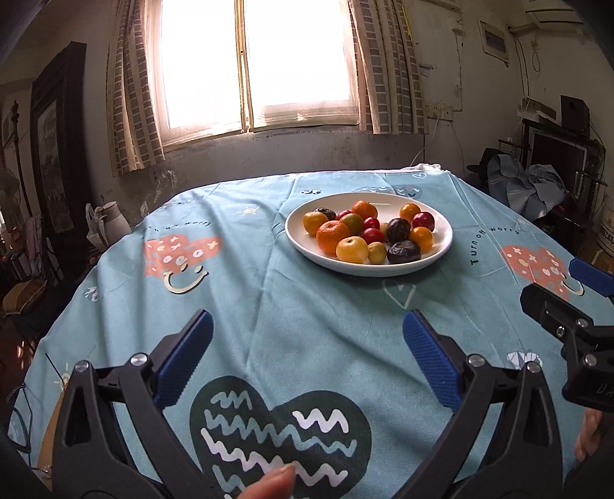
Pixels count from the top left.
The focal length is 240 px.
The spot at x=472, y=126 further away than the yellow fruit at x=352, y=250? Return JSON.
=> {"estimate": true}
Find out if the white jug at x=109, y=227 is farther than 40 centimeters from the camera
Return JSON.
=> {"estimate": true}
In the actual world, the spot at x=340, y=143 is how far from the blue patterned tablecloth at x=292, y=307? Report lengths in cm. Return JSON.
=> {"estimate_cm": 103.5}
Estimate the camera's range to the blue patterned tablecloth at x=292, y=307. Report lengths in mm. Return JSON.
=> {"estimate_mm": 248}
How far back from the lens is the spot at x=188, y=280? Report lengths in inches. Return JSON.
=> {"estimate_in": 11.5}
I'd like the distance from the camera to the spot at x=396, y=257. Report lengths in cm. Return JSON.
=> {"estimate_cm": 27.1}
